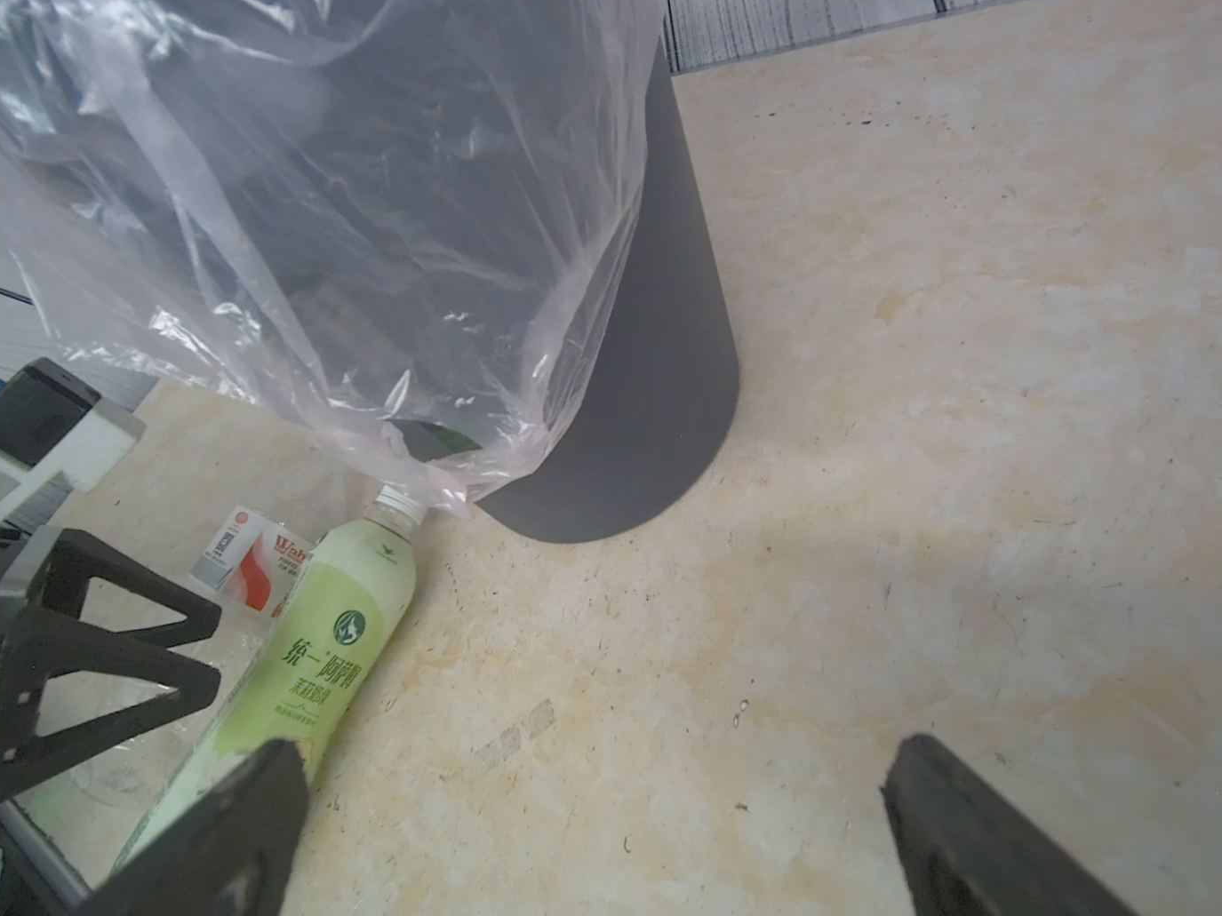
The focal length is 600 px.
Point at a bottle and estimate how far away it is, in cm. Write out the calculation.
Location: (347, 602)
Endpoints: (246, 671), (334, 727)
Size in pixels = sqrt((334 - 246)^2 + (727 - 671)^2) = 104 px
Real size ≈ 5.1 cm
Depth = focal length * real size / size in pixels = 600 * 5.1 / 104 = 29.4 cm
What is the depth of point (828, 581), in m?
0.27
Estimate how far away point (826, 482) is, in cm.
29.4
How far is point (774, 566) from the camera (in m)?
0.28
